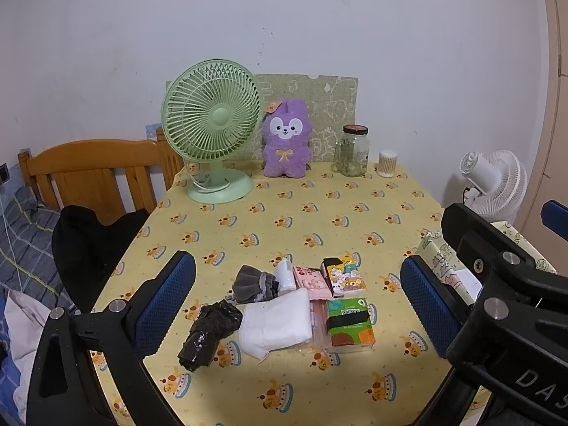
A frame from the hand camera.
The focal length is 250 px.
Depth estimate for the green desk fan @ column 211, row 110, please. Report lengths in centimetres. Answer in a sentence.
The camera is separated from the green desk fan @ column 211, row 110 by 43.9 cm.
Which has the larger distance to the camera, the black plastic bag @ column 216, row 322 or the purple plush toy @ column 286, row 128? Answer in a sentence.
Between the black plastic bag @ column 216, row 322 and the purple plush toy @ column 286, row 128, the more distant from the lens is the purple plush toy.
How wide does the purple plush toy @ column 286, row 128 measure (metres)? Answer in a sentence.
The real width of the purple plush toy @ column 286, row 128 is roughly 0.124 m.
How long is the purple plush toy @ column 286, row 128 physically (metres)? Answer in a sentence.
The longest measurement of the purple plush toy @ column 286, row 128 is around 0.224 m.
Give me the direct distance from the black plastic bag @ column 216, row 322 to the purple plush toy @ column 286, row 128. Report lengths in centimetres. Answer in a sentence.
A string stretched from the black plastic bag @ column 216, row 322 to the purple plush toy @ column 286, row 128 would measure 53.2 cm.
